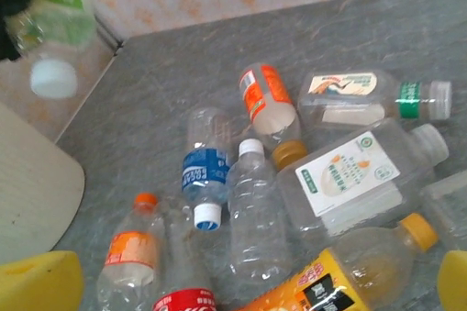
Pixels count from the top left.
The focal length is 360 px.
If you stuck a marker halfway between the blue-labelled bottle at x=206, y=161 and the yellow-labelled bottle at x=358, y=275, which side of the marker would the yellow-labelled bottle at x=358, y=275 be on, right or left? right
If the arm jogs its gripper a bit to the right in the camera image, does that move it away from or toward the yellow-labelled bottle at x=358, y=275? toward
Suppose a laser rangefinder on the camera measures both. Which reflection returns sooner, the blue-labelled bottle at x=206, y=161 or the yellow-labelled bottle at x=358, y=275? the yellow-labelled bottle
